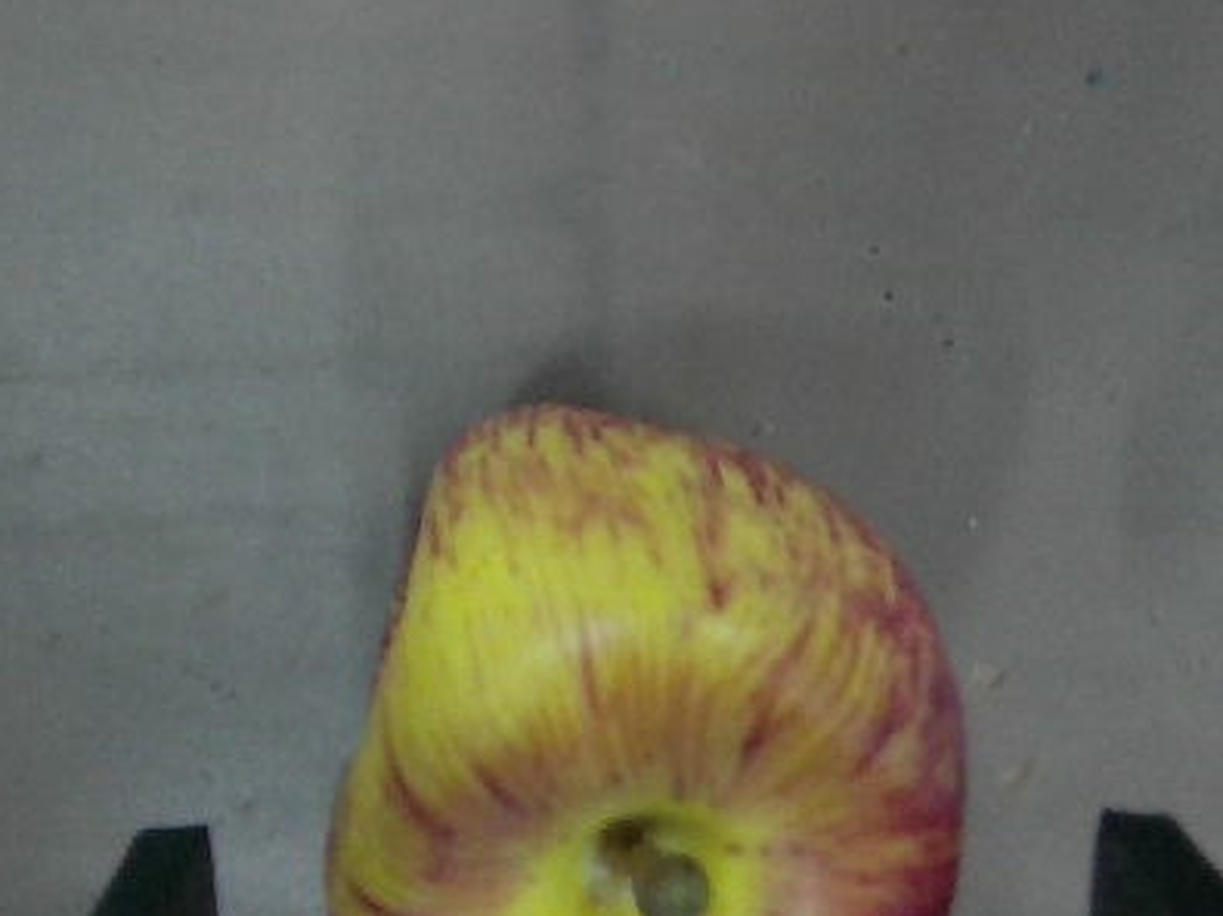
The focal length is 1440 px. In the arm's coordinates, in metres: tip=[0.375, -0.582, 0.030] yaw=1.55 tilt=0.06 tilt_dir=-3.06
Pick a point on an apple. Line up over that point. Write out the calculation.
Apple: pixel (645, 840)
Where the gripper would land: (644, 855)
Error right in the picture ≈ -0.001 m
Error up in the picture ≈ 0.015 m
Picture right, in the arm's axes = (cos(yaw), sin(yaw)) = (cos(1.55), sin(1.55)) = (0.021, 1.000)
Picture up, in the arm's axes = (-sin(yaw), cos(yaw)) = (-1.000, 0.021)
Move = error right * picture right + error up * picture up = -0.001 * (0.021, 1.000) + 0.015 * (-1.000, 0.021) = (-0.015, -0.001) m
Goal = tip + move = (0.375, -0.582) + (-0.015, -0.001) = (0.360, -0.583) m
Distance to move = sqrt((-0.015)^2 + (-0.001)^2) = 0.015 m
Lined up to begin with (within 0.02 m)? 0.015 < 0.02, so yes
